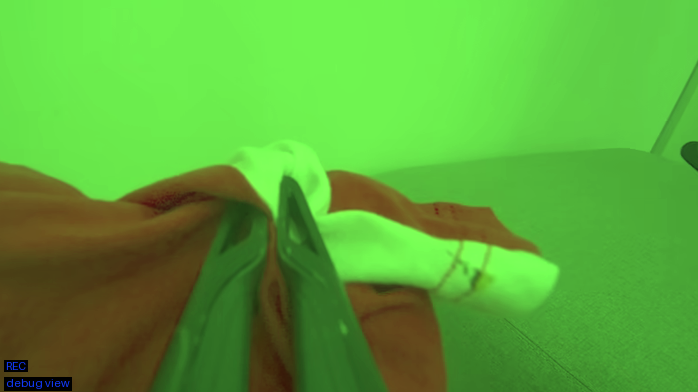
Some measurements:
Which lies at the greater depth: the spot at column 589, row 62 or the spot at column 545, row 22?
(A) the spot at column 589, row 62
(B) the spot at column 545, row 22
(A)
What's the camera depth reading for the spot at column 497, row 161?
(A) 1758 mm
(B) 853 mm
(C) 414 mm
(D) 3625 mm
(B)
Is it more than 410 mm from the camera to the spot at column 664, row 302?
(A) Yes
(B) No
(A)
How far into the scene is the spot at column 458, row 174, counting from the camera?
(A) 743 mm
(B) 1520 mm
(A)
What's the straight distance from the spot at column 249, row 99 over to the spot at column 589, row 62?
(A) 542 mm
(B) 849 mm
(B)
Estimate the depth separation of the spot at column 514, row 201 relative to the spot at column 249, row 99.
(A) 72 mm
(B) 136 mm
(B)
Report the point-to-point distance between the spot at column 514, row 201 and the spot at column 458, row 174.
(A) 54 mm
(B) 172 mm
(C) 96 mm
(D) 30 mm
(C)
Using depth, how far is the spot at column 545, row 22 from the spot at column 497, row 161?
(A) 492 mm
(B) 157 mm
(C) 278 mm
(C)
